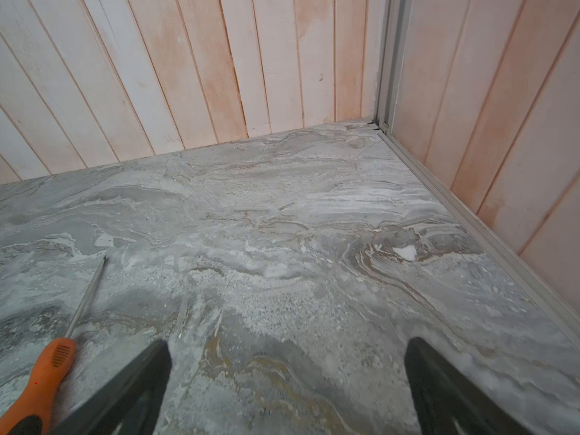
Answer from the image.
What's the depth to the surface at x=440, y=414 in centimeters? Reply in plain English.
Approximately 8.0 centimeters.

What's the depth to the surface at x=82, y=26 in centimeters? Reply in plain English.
Approximately 37.8 centimeters.

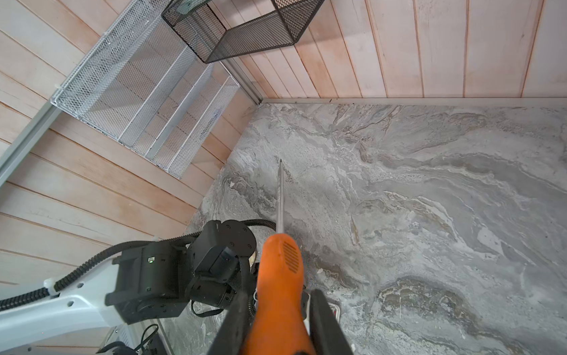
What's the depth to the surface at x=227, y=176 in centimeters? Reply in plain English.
Approximately 73.9 centimeters.

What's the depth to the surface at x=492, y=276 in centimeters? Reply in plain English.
Approximately 30.5 centimeters.

